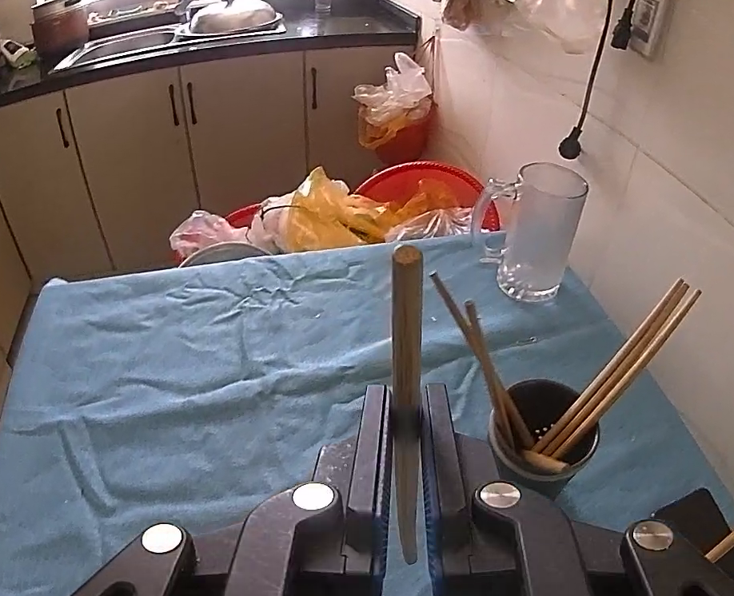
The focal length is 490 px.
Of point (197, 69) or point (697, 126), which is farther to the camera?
point (197, 69)

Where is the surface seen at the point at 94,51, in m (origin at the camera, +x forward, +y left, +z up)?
(1.310, 0.931, 0.800)

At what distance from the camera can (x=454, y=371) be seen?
487 mm

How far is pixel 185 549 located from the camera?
0.065 meters

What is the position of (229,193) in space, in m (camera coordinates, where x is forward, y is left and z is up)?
(1.529, 0.451, 0.333)

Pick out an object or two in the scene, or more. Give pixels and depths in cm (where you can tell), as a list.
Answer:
- dark holder cup (534,402): 35.8 cm
- glass mug (540,236)
- upright chopstick (407,347): 11.1 cm
- blue-clothed table (155,379): 46.8 cm

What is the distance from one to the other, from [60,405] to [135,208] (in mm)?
1202

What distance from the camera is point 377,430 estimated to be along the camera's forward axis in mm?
103

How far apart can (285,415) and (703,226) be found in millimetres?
523

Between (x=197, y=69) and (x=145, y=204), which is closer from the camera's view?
(x=197, y=69)

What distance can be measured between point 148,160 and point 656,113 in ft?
4.499

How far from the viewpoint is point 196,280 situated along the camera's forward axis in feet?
1.906

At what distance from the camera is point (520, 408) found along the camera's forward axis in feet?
1.175

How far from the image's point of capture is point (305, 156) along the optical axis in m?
1.507

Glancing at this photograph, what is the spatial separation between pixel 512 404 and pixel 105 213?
1.523 meters

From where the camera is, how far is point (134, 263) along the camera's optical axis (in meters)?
1.611

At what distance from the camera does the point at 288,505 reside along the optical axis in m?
0.080

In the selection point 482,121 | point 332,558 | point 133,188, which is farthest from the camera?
point 133,188
